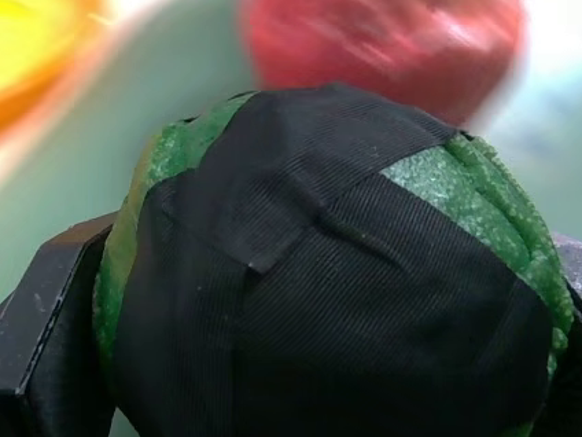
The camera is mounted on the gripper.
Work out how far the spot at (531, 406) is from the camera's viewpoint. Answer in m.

0.066 meters.

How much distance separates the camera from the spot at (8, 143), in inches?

6.3 inches.

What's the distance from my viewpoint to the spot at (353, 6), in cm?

12.0 centimeters.

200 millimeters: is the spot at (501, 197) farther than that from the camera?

No.

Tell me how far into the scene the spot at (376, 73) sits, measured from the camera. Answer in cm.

12.5 centimeters.

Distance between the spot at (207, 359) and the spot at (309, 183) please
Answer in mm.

22 millimeters.

